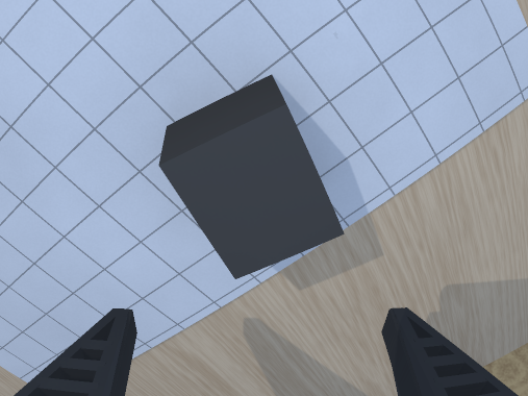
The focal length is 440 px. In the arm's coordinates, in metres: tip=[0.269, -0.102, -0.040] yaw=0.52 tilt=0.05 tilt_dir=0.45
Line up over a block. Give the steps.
Block: pixel (249, 179)
Spot straight below the gripper: (250, 235)
Offset right in the image ≈ -0.004 m
Offset up in the image ≈ 0.038 m
Image right, in the arm's axes = (cos(yaw), sin(yaw)) = (cos(0.52), sin(0.52)) = (0.868, 0.497)
Image up, in the arm's axes = (-sin(yaw), cos(yaw)) = (-0.497, 0.868)
Move = offset right · image right + offset up · image up = -0.004 · (0.868, 0.497) + 0.038 · (-0.497, 0.868) = (-0.022, 0.031) m
Goal = tip + move = (0.269, -0.102) + (-0.022, 0.031) = (0.247, -0.071) m
Length of the move = √((-0.022)² + 0.031²) = 0.038 m
Lined up already (within 0.02 m)? 0.038 ≥ 0.02, so no
